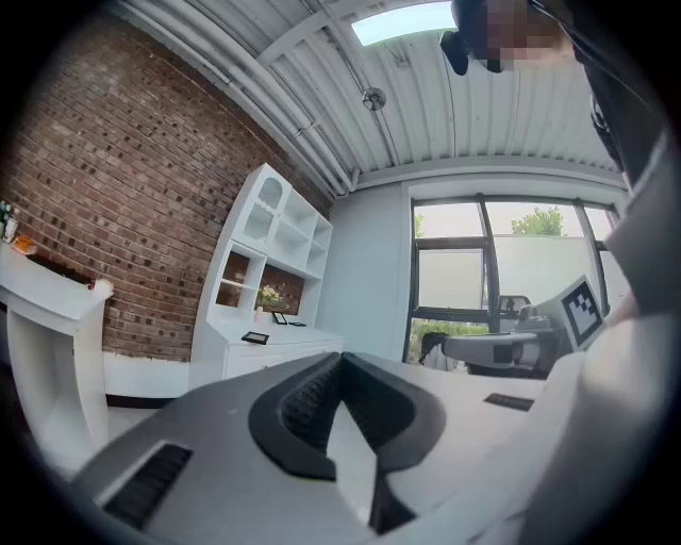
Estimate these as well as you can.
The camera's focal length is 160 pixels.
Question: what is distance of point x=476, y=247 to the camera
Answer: Roughly 1.504 metres

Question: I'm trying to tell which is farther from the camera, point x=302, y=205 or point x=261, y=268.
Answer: Point x=302, y=205

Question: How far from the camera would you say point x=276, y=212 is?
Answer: Roughly 1.117 metres

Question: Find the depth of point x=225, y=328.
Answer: Roughly 0.692 metres

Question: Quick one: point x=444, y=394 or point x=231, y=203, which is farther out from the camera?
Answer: Point x=231, y=203

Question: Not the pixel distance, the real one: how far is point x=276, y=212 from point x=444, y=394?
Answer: Roughly 1.283 metres

